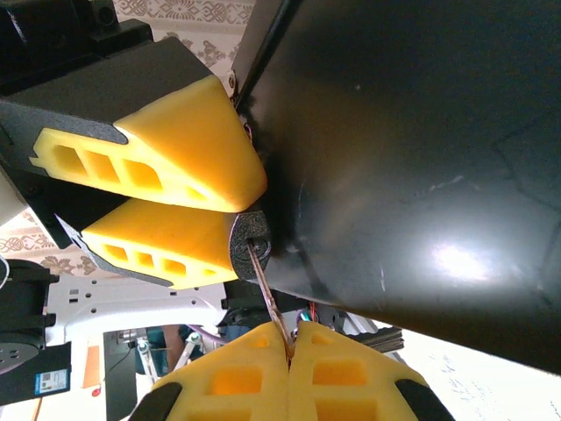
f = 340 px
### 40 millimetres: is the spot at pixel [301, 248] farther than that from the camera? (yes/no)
yes

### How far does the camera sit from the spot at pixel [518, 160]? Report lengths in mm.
37 millimetres

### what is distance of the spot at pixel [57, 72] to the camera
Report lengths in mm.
111 millimetres

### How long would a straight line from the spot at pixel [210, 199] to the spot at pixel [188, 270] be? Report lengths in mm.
43 millimetres

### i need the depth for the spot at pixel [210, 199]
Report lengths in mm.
91 millimetres

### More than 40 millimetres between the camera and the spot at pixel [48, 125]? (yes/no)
yes

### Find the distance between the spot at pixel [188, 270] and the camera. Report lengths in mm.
123 millimetres

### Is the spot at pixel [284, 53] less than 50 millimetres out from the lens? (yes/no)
no

